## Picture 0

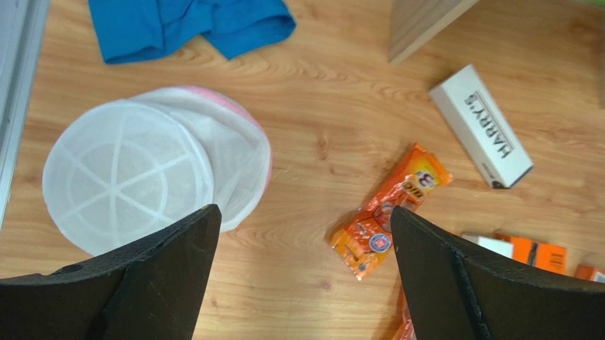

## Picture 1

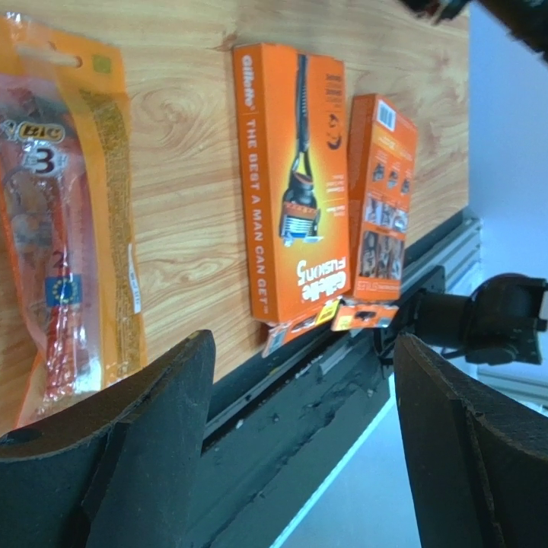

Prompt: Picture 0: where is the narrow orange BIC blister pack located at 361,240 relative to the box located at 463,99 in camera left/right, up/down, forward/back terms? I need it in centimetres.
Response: 14.0 cm to the left, 17.7 cm down and 3.4 cm back

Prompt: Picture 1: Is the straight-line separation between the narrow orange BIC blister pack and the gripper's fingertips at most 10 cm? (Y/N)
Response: N

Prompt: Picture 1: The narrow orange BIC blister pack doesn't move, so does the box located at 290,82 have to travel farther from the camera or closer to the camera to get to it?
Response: closer

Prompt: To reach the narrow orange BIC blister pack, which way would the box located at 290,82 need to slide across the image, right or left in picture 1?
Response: left

